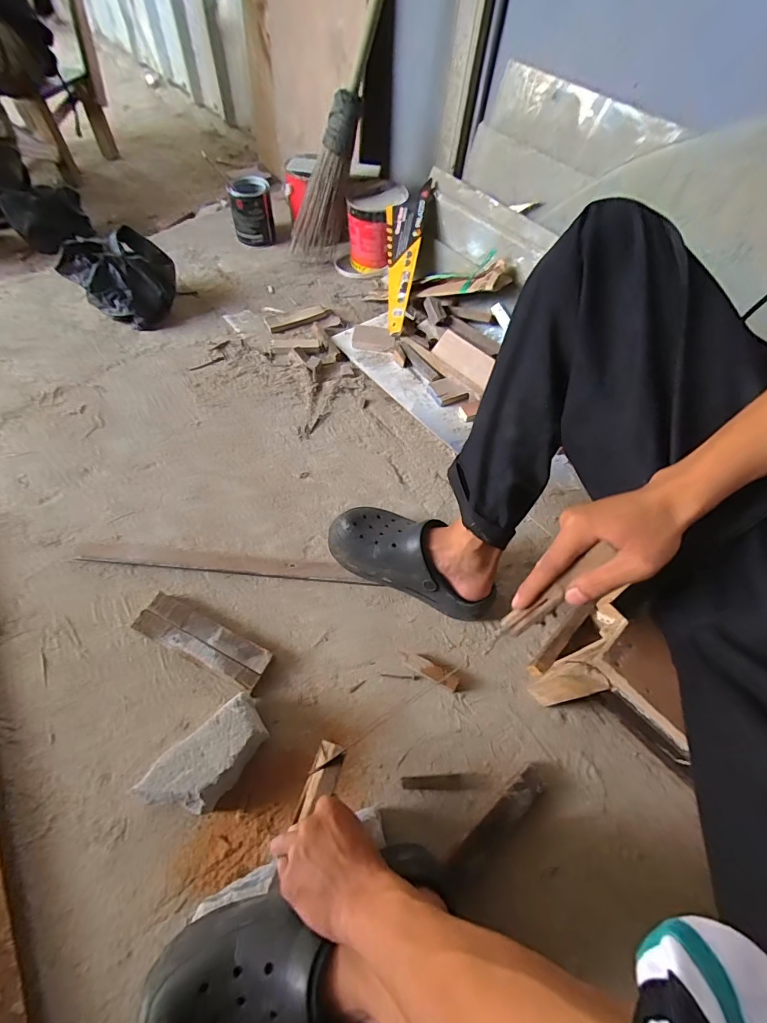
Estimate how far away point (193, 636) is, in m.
0.60
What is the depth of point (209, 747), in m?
0.48
